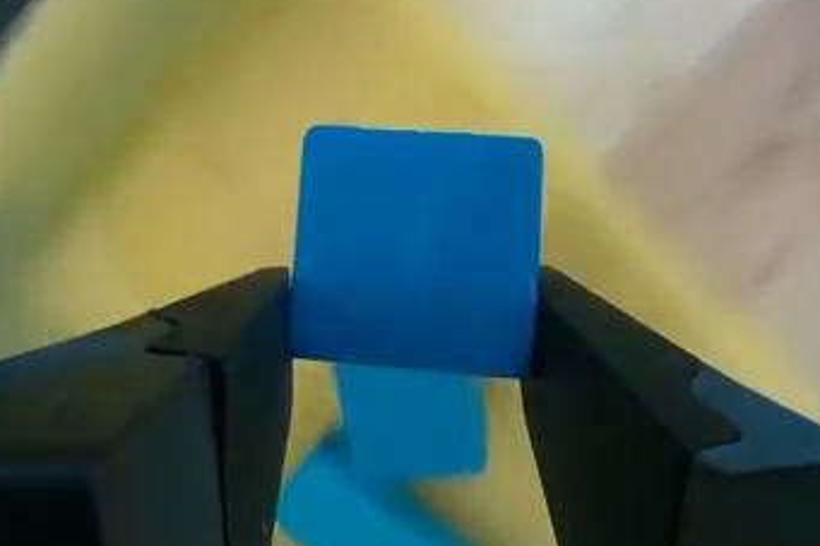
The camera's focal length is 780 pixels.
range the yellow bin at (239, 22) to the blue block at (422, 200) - 0.116 m.
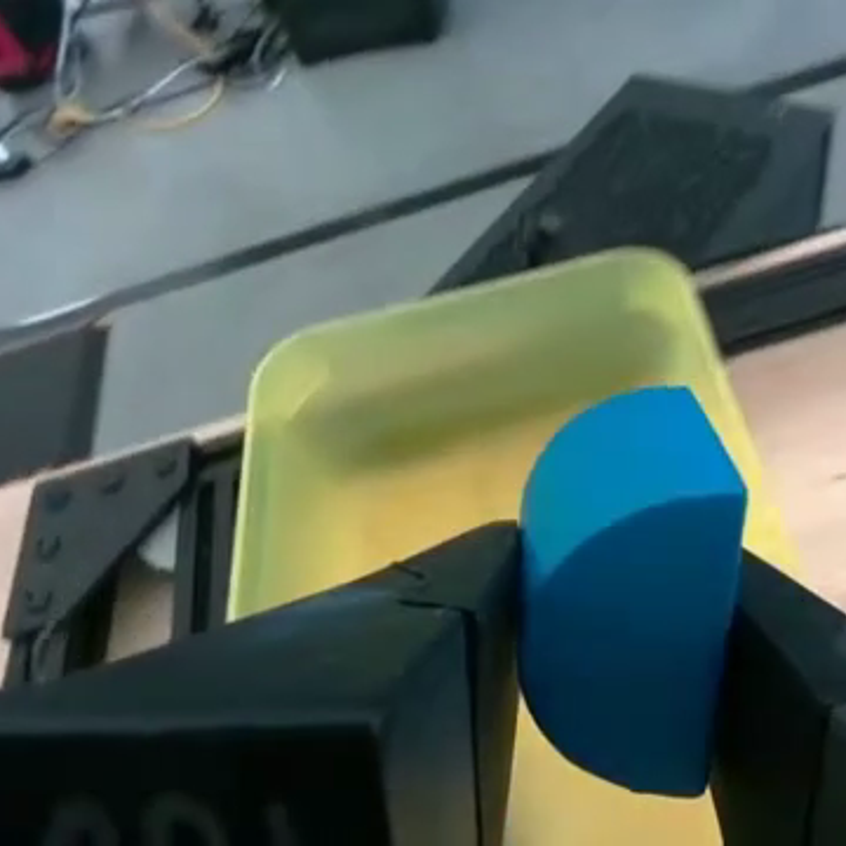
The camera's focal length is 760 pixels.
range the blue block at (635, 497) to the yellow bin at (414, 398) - 0.190 m.
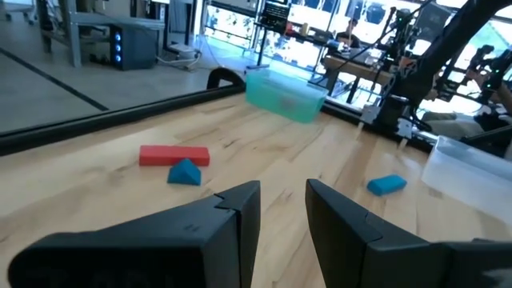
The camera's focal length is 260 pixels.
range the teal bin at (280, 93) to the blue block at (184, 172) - 0.338 m.
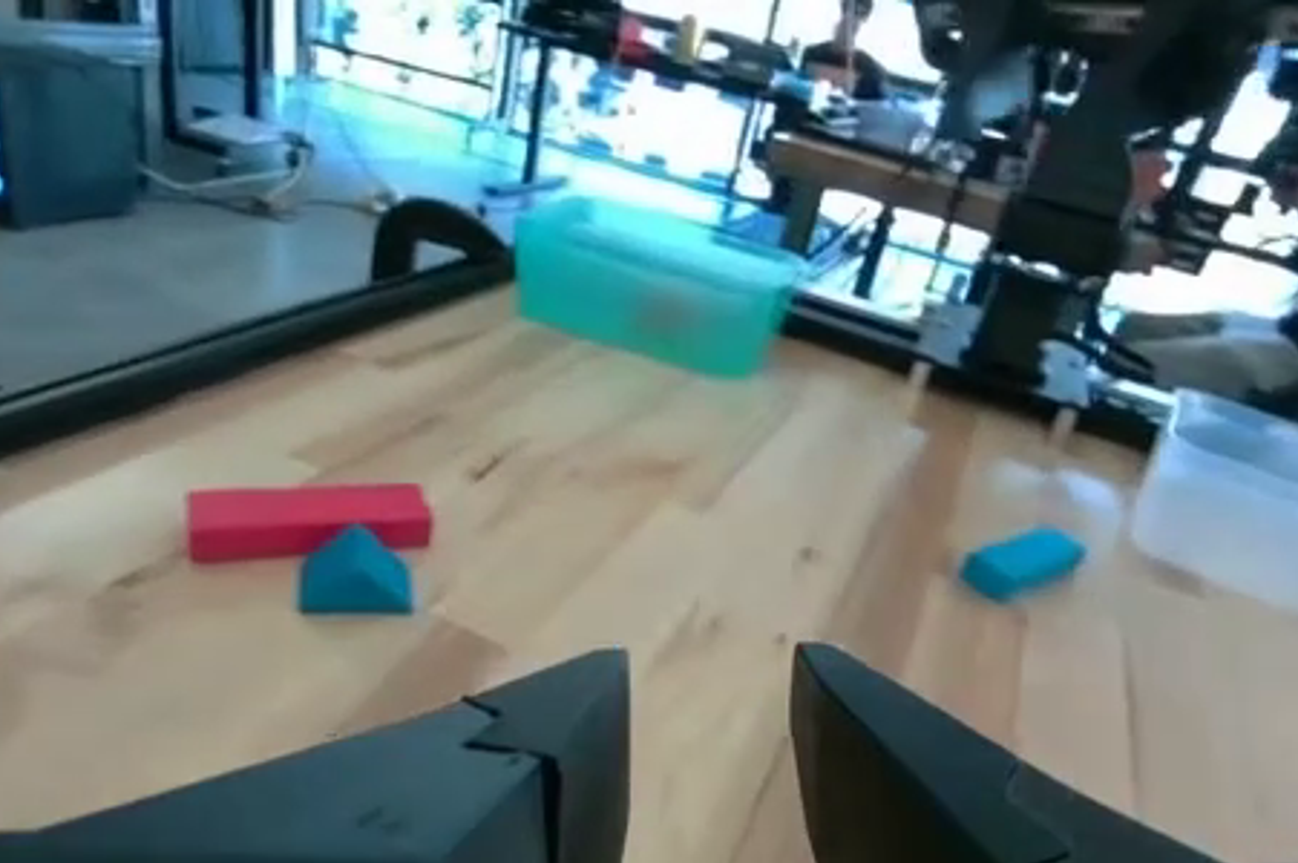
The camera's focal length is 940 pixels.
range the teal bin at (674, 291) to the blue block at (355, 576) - 0.341 m.
